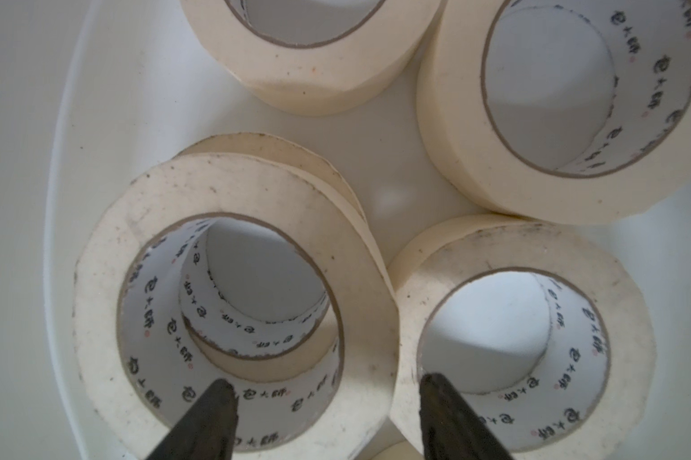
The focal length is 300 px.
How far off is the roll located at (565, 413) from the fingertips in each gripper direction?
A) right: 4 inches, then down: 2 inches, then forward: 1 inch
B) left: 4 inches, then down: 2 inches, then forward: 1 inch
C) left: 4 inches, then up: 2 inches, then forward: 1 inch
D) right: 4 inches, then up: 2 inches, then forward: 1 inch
A

